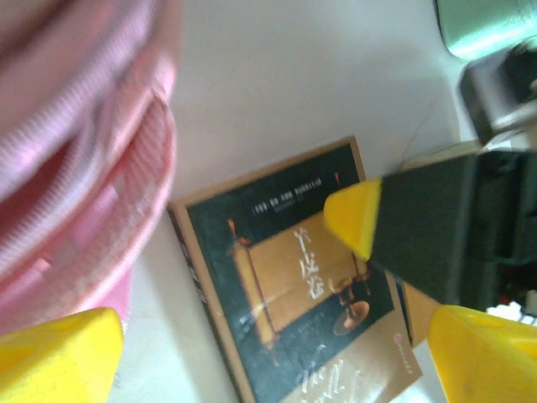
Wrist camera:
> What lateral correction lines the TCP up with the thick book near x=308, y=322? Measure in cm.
Right: 2.4 centimeters
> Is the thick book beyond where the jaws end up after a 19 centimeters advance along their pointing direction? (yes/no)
No
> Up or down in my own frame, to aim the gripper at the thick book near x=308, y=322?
Down
